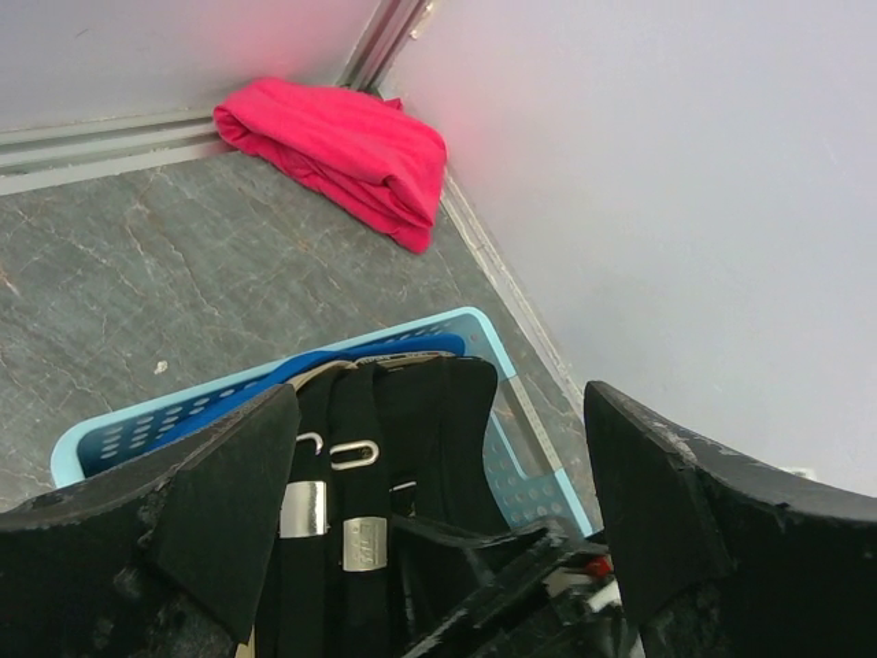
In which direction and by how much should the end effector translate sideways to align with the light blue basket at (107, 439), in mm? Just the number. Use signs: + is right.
-173
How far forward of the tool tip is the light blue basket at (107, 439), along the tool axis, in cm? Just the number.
5.2
